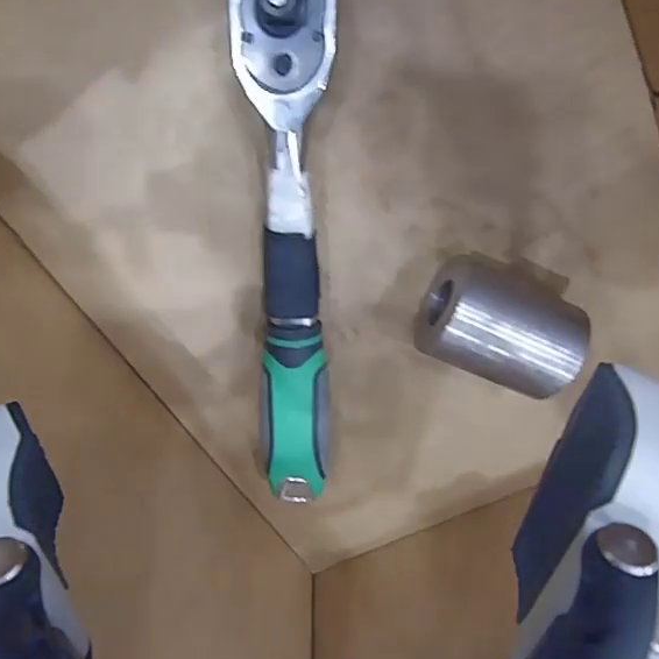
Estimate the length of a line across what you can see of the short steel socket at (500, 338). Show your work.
Actual span ≈ 4.0 cm
Endpoints: (483, 378), (528, 276)
Apparent span = √((528 - 483)² + (378 - 276)²) = 111 px
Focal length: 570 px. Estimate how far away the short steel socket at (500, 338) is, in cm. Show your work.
Depth = focal length × actual span / apparent span = 570 × 4.0 / 111 = 20.5 cm
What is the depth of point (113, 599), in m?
0.190
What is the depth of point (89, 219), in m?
0.215
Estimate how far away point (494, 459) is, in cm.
27.0
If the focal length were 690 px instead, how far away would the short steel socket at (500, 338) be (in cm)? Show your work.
Depth = focal length × actual span / apparent span = 690 × 4.0 / 111 = 24.9 cm
